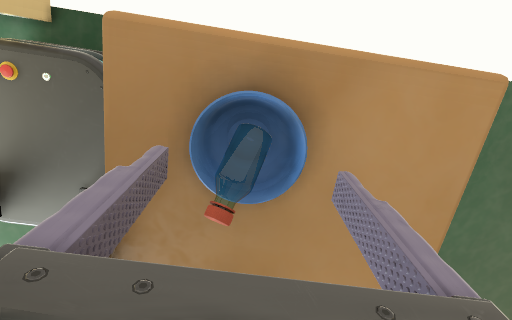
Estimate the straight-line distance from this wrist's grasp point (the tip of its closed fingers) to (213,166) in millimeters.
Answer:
85

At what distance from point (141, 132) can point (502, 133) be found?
1.37 meters

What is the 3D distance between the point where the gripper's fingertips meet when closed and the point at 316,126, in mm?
116

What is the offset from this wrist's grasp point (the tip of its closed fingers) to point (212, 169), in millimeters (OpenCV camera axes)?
(-40, -1, 72)

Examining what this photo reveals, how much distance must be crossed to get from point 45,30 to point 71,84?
38.1 centimetres

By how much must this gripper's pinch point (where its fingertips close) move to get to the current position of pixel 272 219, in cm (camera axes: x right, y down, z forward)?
(2.1, 5.7, 11.9)

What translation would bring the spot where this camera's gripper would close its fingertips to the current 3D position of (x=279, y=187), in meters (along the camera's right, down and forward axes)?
(0.024, 0.015, 0.063)

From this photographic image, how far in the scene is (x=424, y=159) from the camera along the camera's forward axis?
306 mm

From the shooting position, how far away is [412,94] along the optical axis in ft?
0.93

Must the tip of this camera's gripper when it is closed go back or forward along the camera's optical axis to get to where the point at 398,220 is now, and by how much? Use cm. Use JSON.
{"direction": "back", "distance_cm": 6.4}

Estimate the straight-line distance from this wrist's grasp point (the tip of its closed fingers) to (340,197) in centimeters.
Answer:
6.3

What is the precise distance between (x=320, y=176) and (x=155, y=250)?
0.687ft

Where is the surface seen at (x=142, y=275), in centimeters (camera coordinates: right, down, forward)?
(-2.8, 2.8, 7.0)

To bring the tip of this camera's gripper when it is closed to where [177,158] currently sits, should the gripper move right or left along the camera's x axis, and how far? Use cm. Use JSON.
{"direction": "left", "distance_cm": 8.0}

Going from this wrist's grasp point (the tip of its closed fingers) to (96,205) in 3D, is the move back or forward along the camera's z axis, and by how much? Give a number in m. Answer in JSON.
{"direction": "back", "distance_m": 0.093}

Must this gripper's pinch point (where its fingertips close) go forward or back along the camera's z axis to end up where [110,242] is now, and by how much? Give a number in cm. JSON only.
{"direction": "back", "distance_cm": 8.6}

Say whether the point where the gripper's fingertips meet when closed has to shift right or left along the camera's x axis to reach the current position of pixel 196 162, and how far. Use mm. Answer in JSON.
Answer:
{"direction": "left", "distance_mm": 51}

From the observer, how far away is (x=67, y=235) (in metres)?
0.10

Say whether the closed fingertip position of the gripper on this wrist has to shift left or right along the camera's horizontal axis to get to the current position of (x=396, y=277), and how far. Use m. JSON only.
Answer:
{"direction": "right", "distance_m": 0.061}

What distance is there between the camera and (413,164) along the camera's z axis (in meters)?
0.31
